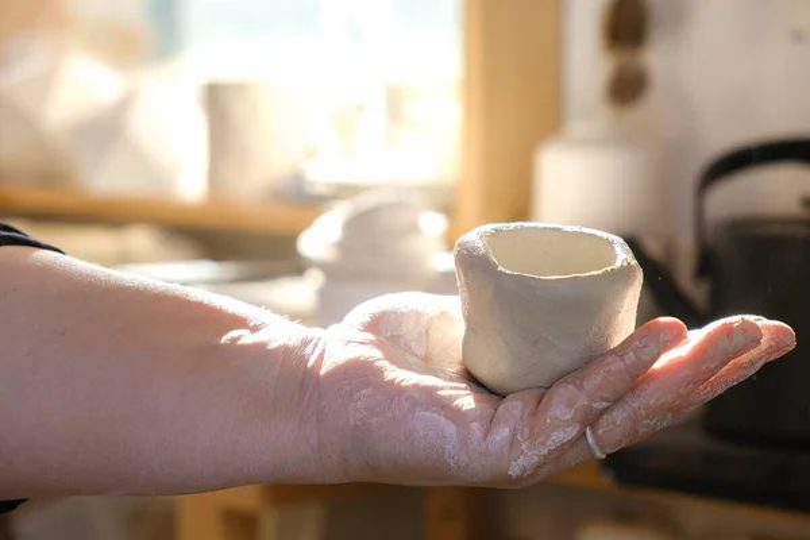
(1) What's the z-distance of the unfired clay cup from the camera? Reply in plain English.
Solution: The camera is 0.61 m from the unfired clay cup.
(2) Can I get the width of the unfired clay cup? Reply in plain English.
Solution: 0.06 m
